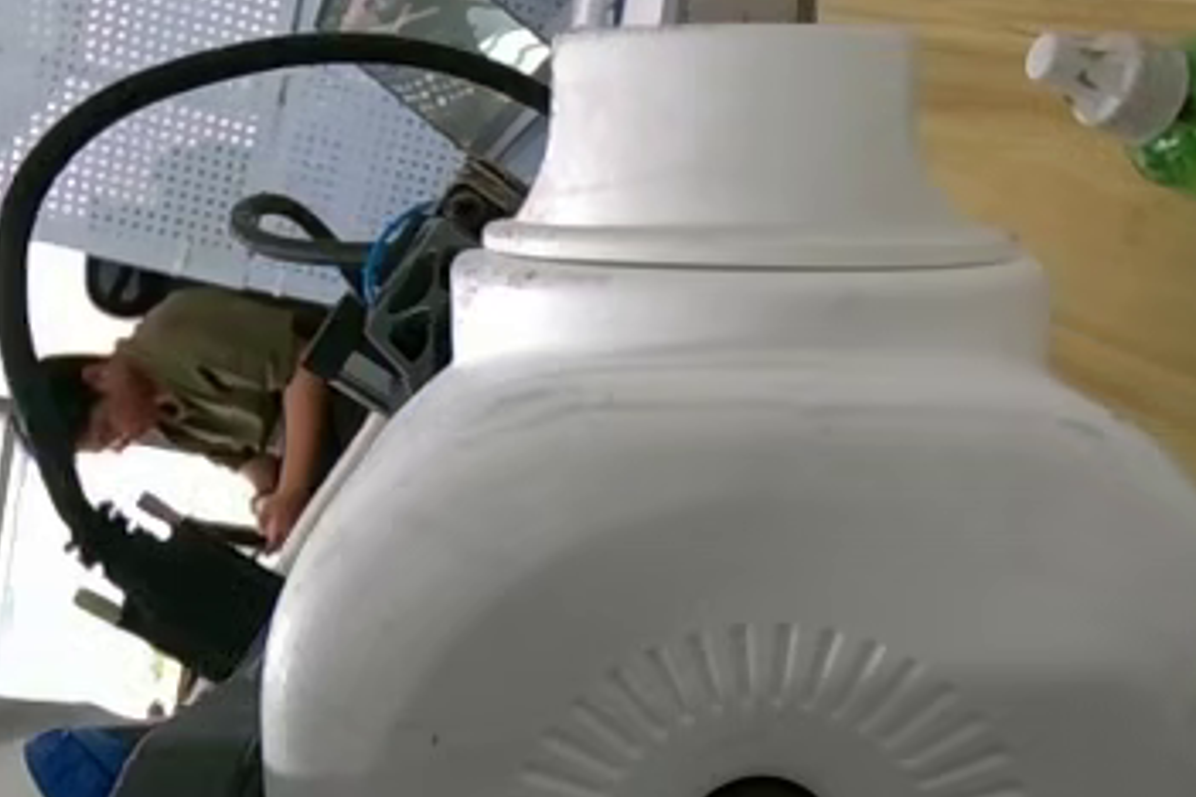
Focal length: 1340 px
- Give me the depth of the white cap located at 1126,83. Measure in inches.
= 13.8
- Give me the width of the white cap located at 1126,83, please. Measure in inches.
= 0.9
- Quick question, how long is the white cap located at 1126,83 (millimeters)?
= 44
